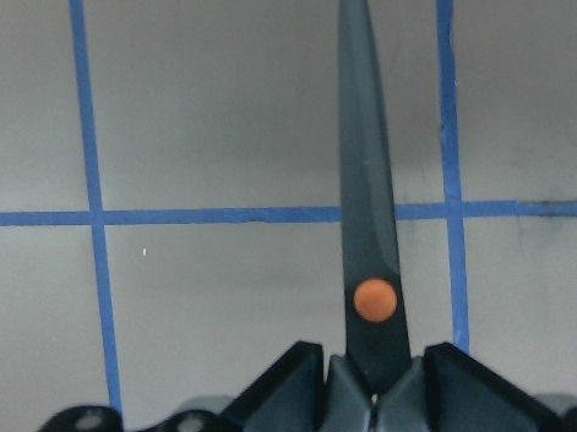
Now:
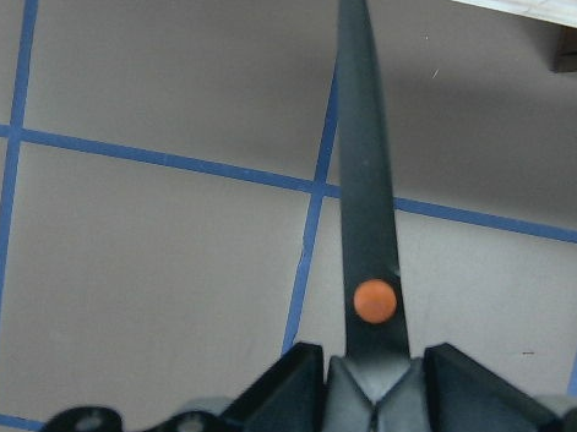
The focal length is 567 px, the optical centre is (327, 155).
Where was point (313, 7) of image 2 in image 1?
out of view
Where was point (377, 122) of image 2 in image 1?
moved
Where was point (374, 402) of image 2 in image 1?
moved
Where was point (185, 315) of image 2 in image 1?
[303, 26]
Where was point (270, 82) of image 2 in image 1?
out of view
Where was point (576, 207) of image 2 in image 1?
out of view
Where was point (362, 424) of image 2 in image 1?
moved
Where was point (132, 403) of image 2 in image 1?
[263, 161]
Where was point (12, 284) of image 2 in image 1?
[97, 41]
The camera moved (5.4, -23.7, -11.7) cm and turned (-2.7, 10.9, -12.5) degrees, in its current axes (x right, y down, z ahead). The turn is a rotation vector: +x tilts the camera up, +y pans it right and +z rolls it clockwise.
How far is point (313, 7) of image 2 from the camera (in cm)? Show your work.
Match in image 1: out of view, so can't triangulate
Depth ≈ 43.0 cm
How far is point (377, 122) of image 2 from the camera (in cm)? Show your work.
Match in image 1: it moved, so can't triangulate
Depth ≈ 15.7 cm
